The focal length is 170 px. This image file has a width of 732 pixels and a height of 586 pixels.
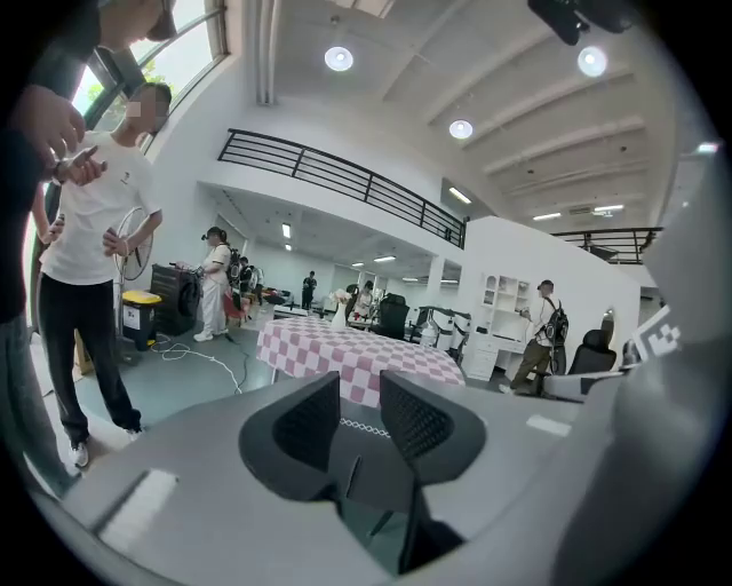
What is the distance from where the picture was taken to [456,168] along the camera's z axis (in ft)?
13.579

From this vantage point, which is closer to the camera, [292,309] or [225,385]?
[225,385]

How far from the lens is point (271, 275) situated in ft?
21.264

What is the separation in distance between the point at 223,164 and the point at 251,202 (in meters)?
1.208

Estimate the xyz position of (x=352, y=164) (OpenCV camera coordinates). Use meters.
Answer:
(-0.169, -2.691, 3.212)

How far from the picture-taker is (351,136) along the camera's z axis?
10.441 feet

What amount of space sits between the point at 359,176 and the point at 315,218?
1337 mm

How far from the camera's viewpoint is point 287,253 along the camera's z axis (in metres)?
6.554

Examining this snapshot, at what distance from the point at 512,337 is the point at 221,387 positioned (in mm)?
4241

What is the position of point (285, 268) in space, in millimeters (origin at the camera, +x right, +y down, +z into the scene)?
(-3048, -860, 6609)

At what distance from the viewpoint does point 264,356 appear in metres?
0.964

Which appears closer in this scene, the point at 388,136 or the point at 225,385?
the point at 225,385

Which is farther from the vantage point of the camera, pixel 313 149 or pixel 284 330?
pixel 313 149

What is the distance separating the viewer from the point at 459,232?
451.6cm

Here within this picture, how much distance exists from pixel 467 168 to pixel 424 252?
11.241ft

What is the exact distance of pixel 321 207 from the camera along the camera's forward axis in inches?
114.48

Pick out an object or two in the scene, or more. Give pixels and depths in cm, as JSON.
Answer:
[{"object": "table", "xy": [353, 355], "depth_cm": 81.4}]

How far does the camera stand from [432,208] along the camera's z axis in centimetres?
409.2
